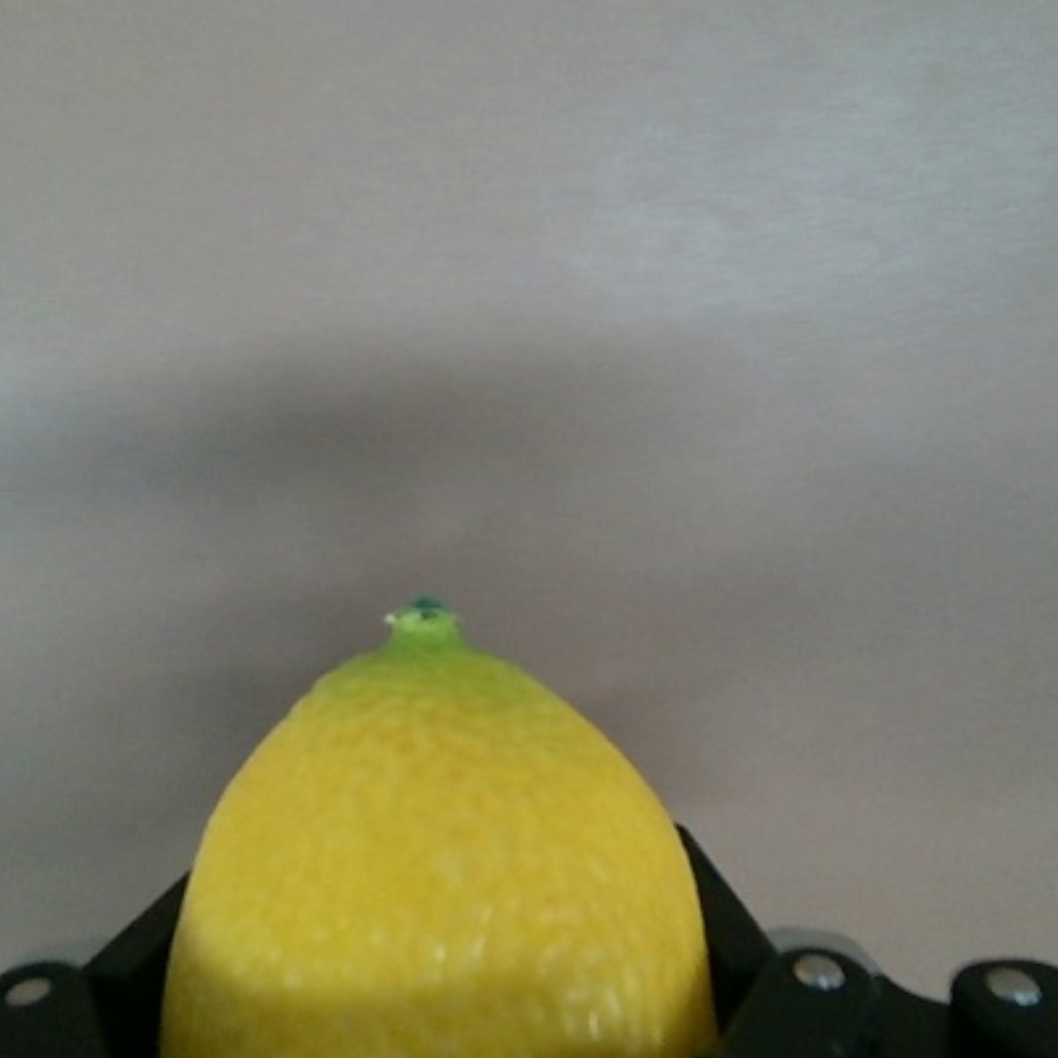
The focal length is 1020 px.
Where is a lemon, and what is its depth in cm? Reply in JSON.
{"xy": [443, 911], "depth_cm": 9.7}
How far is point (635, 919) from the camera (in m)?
0.105
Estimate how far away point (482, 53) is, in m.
0.218
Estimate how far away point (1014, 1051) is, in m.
0.094
